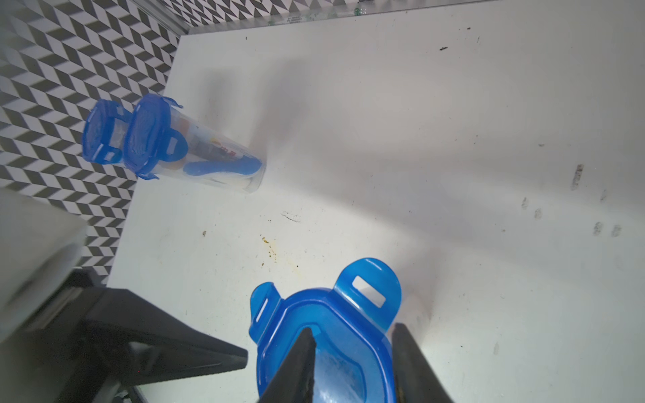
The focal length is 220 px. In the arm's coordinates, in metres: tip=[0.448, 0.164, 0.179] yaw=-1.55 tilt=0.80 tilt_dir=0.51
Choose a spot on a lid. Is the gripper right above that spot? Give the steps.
Lid: at (335, 331)
Going straight down, the gripper lands at: (355, 331)
Offset right in the picture ~ -0.011 m
Offset up in the picture ~ -0.001 m
Picture right, in the arm's axes = (cos(yaw), sin(yaw)) = (cos(-1.55), sin(-1.55)) = (0.021, -1.000)
Picture up, in the arm's axes = (-sin(yaw), cos(yaw)) = (1.000, 0.021)
Move = offset right * picture right + offset up * picture up = -0.011 * (0.021, -1.000) + (-0.001) * (1.000, 0.021) = (-0.001, 0.011) m
New position = tip + move = (0.448, 0.164) + (-0.001, 0.011) = (0.447, 0.175) m
Length of the move = sqrt((-0.001)**2 + 0.011**2) = 0.011 m
Lined up (within 0.02 m)? 0.011 < 0.02, so yes
